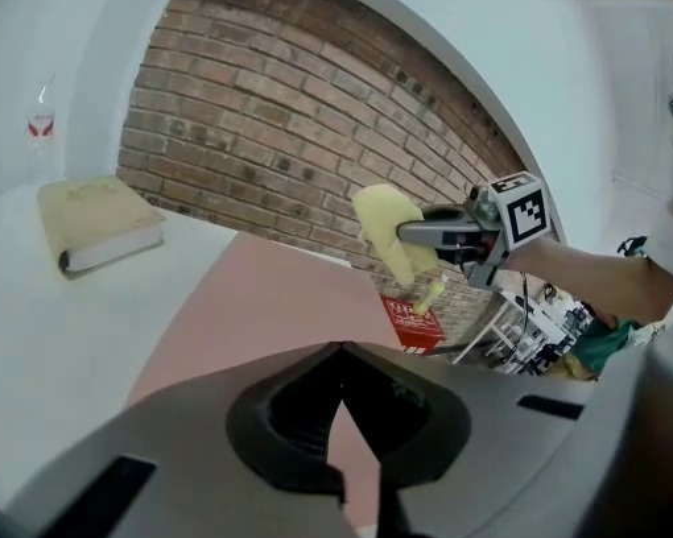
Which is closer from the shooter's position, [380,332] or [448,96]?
[380,332]

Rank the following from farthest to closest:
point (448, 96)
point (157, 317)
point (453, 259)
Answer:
point (448, 96) > point (453, 259) > point (157, 317)

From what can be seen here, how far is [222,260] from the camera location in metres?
0.23

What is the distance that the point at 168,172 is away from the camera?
430 mm

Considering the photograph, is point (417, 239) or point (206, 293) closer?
point (206, 293)

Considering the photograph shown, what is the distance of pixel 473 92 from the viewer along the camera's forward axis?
0.45 m

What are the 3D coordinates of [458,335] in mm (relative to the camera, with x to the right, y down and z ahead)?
(1044, 594, 1546)

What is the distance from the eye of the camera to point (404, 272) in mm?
291

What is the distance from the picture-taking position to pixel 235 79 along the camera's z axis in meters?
0.35

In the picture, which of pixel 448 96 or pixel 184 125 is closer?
pixel 184 125

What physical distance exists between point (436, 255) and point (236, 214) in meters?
0.56

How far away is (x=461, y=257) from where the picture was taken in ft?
0.84

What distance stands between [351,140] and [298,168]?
18.1 centimetres

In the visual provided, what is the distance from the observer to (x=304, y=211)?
61.6cm

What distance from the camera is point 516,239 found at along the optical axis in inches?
7.32

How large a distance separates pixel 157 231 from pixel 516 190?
481 millimetres

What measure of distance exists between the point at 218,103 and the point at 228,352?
1.937 ft

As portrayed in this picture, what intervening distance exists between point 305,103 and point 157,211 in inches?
18.04

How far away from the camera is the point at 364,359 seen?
0.291ft

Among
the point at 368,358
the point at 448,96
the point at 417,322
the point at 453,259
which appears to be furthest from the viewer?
the point at 417,322

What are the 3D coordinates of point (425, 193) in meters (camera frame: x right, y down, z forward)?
(0.345, -0.288, 0.696)

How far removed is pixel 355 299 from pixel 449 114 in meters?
0.75

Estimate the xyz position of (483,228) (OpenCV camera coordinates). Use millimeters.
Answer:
(174, -44, 201)
